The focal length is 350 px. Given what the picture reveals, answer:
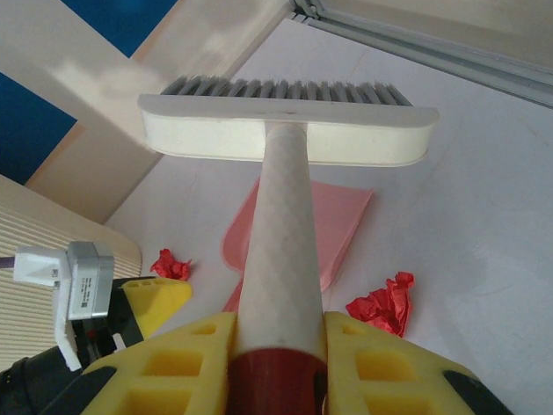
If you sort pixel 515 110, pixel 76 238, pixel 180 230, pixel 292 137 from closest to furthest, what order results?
1. pixel 292 137
2. pixel 515 110
3. pixel 76 238
4. pixel 180 230

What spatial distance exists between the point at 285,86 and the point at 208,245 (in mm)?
279

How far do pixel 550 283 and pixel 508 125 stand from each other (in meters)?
0.137

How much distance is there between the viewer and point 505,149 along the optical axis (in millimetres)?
287

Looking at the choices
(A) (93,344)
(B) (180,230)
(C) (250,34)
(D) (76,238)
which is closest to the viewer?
(A) (93,344)

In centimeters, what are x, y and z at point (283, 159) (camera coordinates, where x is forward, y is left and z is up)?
(13.6, -0.3, 1.9)

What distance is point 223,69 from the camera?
594 millimetres

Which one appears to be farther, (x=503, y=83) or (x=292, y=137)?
(x=503, y=83)

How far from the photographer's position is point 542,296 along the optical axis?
233mm

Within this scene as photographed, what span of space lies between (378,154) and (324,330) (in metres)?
0.109

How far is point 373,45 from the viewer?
0.429 metres

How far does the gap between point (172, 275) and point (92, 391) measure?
384mm

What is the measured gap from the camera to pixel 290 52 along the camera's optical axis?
1.690ft

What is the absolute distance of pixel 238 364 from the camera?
77mm

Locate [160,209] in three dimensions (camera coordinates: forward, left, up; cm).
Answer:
(52.6, 17.7, -0.3)

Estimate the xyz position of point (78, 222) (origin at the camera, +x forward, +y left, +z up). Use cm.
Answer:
(44.0, 25.5, -1.9)

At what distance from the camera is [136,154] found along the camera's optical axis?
0.601 metres

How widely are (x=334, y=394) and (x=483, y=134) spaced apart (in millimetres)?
311

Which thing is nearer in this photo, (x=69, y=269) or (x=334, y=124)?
(x=334, y=124)

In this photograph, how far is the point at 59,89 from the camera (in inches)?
19.36

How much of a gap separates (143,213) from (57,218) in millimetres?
149

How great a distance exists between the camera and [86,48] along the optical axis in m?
0.482

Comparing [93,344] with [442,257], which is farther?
[442,257]
